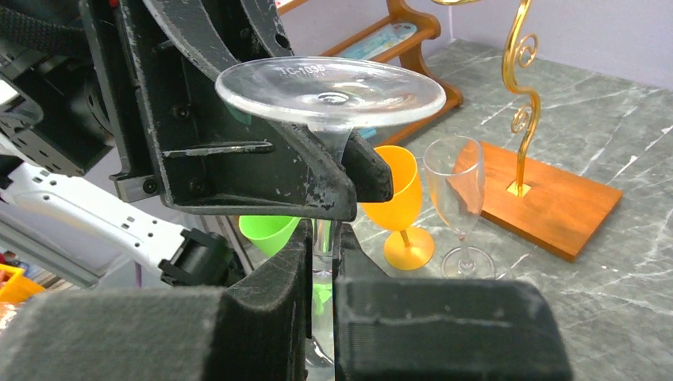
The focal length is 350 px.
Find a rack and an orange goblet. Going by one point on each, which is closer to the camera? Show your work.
Rack: at (391, 39), depth ≈ 63.0 cm
Orange goblet: at (394, 214), depth ≈ 39.2 cm
Depths: 39.2 < 63.0
Closer: orange goblet
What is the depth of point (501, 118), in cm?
62.6
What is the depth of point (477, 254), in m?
0.466
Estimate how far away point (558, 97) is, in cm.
61.4
